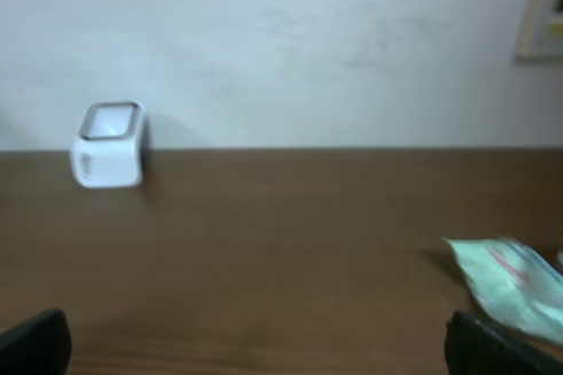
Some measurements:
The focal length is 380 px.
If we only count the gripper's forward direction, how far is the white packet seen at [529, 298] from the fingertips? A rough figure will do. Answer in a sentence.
The gripper's remaining advance to be level with the white packet seen at [529, 298] is 15cm.
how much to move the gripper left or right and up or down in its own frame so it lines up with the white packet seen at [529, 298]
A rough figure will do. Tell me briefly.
Move the gripper 20cm to the right and 11cm down.
